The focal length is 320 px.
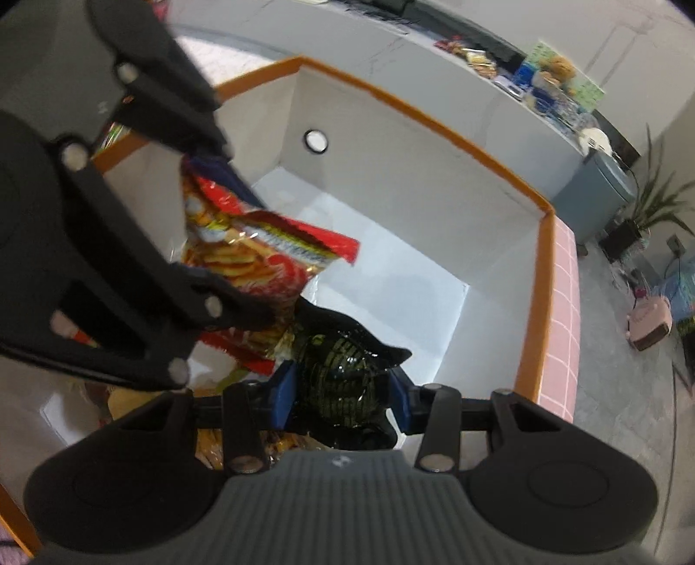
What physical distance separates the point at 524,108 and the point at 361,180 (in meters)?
1.208

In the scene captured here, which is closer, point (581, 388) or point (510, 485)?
point (510, 485)

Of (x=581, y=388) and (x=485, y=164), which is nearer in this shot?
(x=485, y=164)

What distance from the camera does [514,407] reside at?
0.254 feet

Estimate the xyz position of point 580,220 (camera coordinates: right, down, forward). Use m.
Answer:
(0.942, -0.290, 1.011)

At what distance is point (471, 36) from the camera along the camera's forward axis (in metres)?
1.109

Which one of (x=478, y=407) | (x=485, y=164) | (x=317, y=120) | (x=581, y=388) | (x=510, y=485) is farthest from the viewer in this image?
(x=581, y=388)

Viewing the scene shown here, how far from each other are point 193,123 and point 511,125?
53.93 inches

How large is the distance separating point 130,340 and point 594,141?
5.052ft

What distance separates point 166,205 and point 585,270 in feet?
4.751

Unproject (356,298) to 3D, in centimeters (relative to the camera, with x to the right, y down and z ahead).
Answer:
(1.1, 0.3, 24.5)

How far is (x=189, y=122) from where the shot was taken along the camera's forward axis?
117 millimetres

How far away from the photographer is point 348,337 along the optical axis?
13.2 centimetres

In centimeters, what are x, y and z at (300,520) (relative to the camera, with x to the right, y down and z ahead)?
(-0.7, 3.6, 4.2)

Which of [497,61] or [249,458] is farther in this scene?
[497,61]

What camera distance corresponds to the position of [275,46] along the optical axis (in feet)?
4.099

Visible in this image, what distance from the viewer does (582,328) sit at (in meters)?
0.913

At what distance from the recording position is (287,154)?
27.2cm

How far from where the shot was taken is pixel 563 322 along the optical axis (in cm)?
29.8

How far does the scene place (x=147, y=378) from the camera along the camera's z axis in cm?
7.8

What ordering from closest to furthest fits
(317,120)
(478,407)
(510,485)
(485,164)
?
(510,485) < (478,407) < (485,164) < (317,120)

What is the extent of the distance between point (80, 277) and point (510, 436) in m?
0.111

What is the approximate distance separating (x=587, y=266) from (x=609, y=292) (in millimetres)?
175
